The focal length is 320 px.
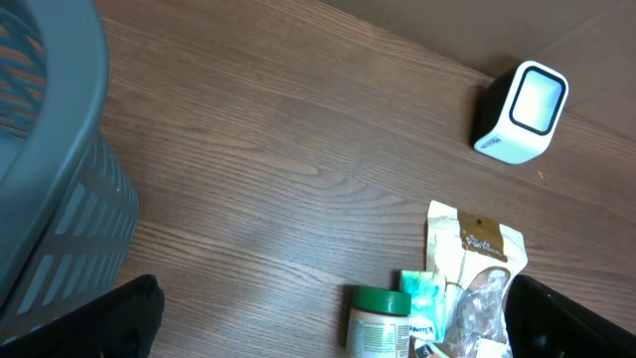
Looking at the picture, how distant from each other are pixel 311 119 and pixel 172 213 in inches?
8.23

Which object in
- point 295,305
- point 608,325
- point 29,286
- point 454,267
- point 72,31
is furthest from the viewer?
point 454,267

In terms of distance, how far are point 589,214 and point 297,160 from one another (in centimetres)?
49.5

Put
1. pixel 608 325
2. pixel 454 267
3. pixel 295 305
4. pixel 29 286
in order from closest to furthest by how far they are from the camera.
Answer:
pixel 608 325 < pixel 29 286 < pixel 295 305 < pixel 454 267

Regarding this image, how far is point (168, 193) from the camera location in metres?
0.37

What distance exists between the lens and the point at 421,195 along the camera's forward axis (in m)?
0.46

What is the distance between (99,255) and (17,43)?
15.6 centimetres

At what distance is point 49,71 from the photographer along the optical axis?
12.4 centimetres

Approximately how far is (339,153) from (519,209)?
0.978 feet

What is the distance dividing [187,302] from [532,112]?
506 mm

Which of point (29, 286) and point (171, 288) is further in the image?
point (171, 288)

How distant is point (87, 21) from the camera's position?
0.13 m

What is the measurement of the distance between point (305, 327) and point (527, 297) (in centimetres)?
33.0

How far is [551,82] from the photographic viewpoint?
0.45 m

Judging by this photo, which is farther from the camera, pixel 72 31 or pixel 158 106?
pixel 158 106

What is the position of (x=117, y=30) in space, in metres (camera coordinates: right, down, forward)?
(-0.252, -0.186, 0.397)

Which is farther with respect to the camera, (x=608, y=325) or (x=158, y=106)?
(x=158, y=106)

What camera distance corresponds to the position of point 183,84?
0.40 m

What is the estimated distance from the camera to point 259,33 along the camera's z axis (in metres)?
0.45

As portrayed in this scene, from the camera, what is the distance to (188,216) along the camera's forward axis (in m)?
0.37

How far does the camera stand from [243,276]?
370mm

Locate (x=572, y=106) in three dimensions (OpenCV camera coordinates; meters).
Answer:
(0.445, -0.128, 0.562)

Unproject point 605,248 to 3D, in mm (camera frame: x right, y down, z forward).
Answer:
(466, 112, 521)
